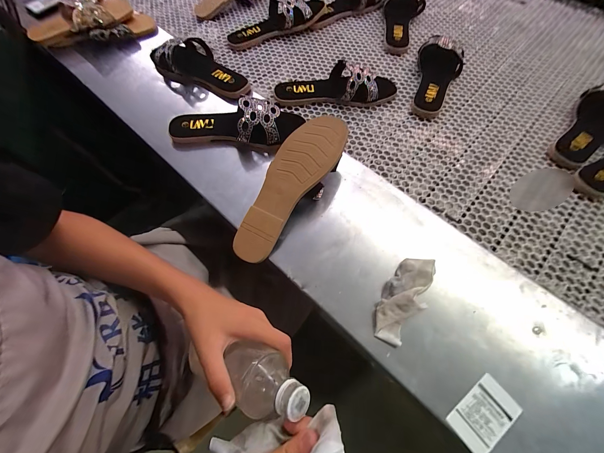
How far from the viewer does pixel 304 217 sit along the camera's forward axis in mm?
419

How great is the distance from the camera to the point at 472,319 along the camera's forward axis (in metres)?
0.350

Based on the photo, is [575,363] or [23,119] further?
[23,119]

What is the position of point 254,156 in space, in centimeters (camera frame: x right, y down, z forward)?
(-8.8, -13.0, 47.5)

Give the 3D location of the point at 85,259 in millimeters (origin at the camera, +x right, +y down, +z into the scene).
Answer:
(-265, 41, 311)

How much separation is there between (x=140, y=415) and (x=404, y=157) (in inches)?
22.68

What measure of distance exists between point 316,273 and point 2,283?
1.009 feet

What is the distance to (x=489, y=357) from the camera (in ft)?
1.082

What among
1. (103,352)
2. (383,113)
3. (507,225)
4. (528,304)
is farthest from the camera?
(383,113)

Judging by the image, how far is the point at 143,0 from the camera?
75.7 centimetres

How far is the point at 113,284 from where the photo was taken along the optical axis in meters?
0.343

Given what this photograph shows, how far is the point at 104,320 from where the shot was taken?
0.961 ft

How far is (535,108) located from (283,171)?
1.829 ft

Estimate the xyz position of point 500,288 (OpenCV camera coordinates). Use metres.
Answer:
(0.286, 0.090, 0.366)

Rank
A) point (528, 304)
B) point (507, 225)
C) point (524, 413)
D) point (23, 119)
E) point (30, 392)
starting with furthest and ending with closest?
point (23, 119), point (507, 225), point (528, 304), point (524, 413), point (30, 392)

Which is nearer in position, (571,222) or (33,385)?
(33,385)

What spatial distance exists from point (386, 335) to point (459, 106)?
1.645 feet

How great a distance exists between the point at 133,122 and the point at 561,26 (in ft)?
3.408

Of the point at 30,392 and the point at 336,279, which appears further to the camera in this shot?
the point at 336,279

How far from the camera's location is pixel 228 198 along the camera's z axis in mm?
437

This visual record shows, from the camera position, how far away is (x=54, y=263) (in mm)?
308

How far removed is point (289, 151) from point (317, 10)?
518 mm

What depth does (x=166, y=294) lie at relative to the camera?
306mm
